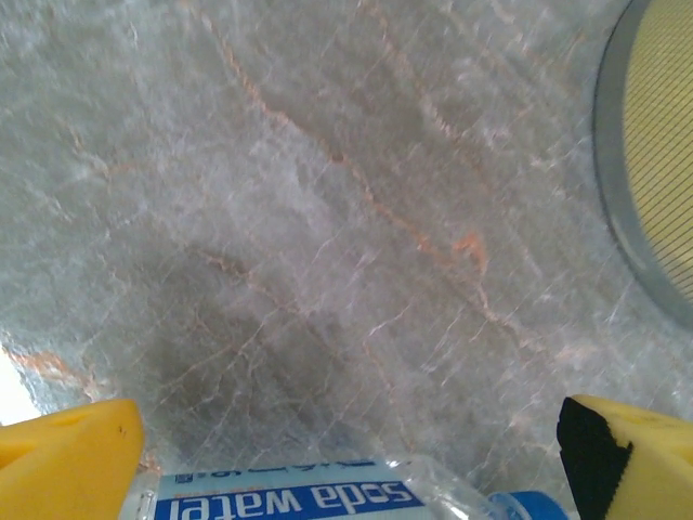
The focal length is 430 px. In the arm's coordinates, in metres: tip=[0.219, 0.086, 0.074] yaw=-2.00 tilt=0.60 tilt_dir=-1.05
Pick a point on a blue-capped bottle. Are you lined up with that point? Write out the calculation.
Blue-capped bottle: at (409, 486)
Going straight down, the gripper lands at: (281, 360)
Gap right in the picture ~ 0.037 m
Gap up in the picture ~ -0.040 m
Picture right, in the arm's axes = (cos(yaw), sin(yaw)) = (cos(-2.00), sin(-2.00)) = (-0.416, -0.909)
Picture up, in the arm's axes = (-sin(yaw), cos(yaw)) = (0.909, -0.416)
Move = gap right * picture right + gap up * picture up = 0.037 * (-0.416, -0.909) + (-0.040) * (0.909, -0.416) = (-0.052, -0.017) m
Target = tip + move = (0.219, 0.086) + (-0.052, -0.017) = (0.167, 0.069) m
Length of the move = sqrt((-0.052)**2 + (-0.017)**2) = 0.055 m
Lined up (within 0.02 m)? 0.055 >= 0.02, so no
